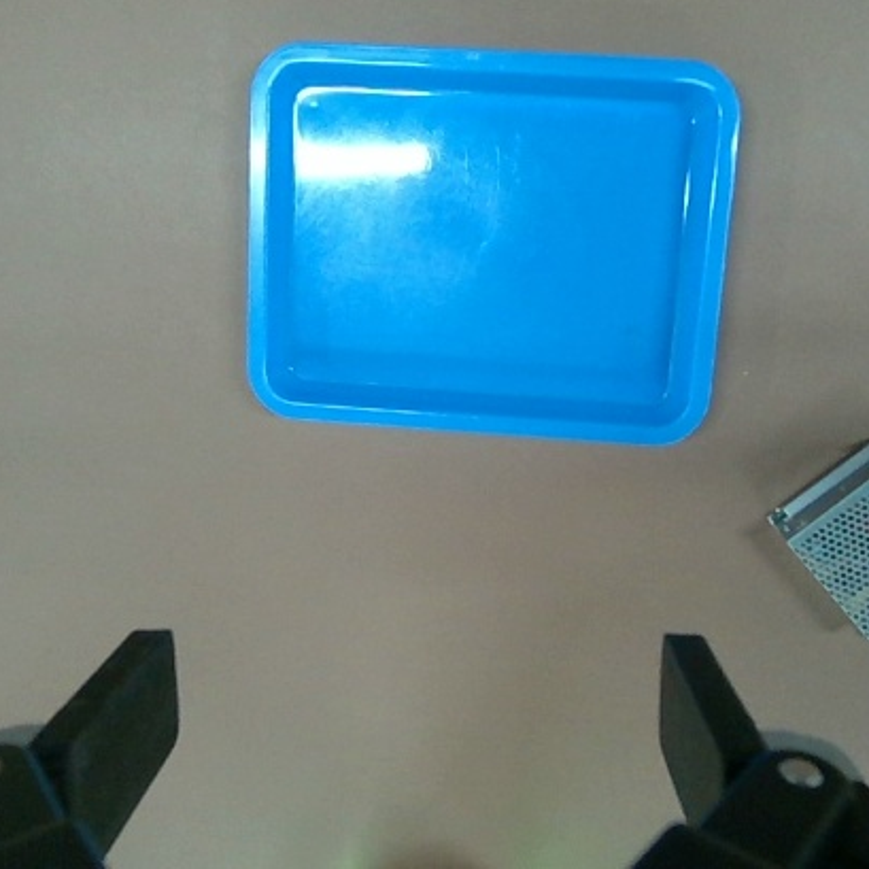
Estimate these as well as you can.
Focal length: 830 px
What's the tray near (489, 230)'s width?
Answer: 33 cm
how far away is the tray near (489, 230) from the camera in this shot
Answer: 60 cm
